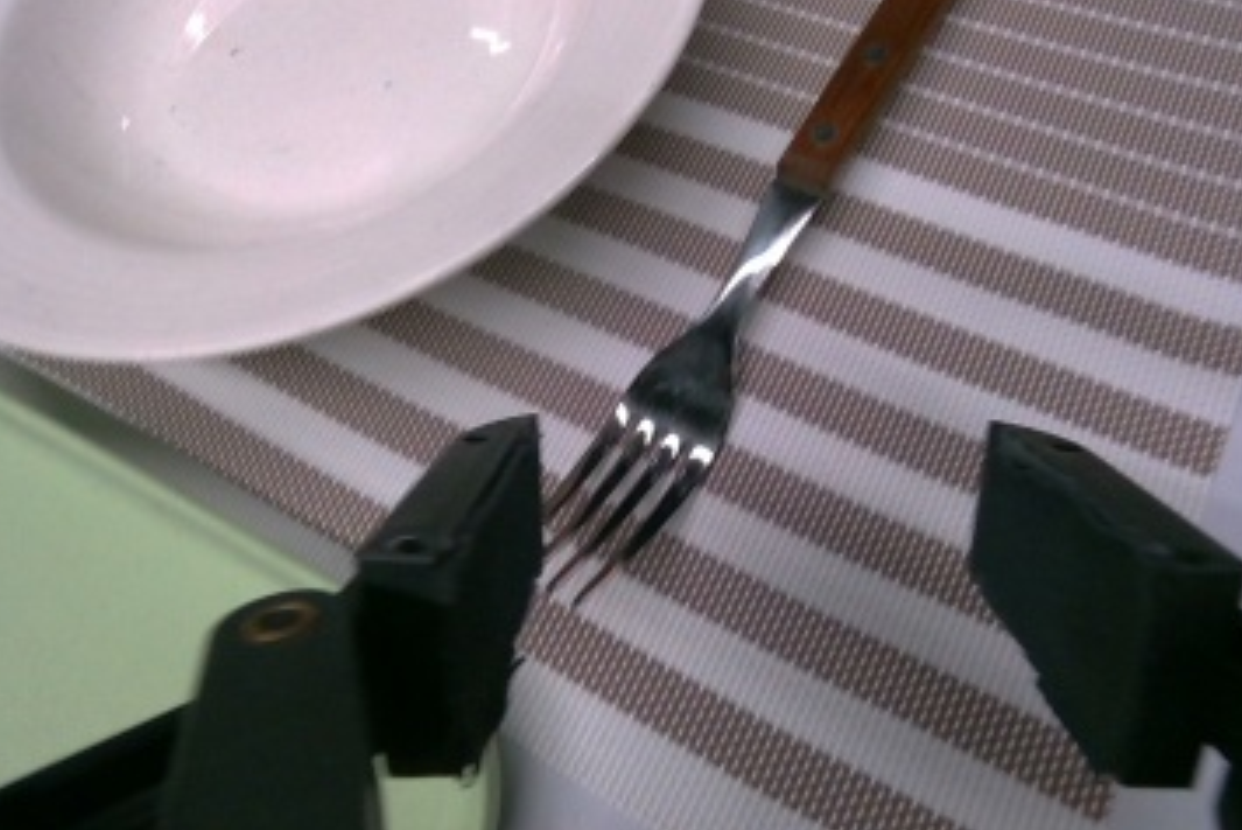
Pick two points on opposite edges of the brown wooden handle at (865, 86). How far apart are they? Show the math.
True size ~ 1.4 cm
Edge pixels: (837, 67), (883, 98)
Apparent size = sqrt((883 - 837)**2 + (98 - 67)**2) = 55 px
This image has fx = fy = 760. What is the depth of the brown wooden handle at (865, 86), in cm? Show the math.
Depth = focal length * true size / apparent size = 760 * 1.4 / 55 = 19.3 cm
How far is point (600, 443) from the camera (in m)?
0.165
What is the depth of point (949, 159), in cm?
18.0
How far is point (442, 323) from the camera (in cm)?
18.0
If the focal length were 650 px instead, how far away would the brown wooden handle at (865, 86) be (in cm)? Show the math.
Depth = focal length * true size / apparent size = 650 * 1.4 / 55 = 16.5 cm
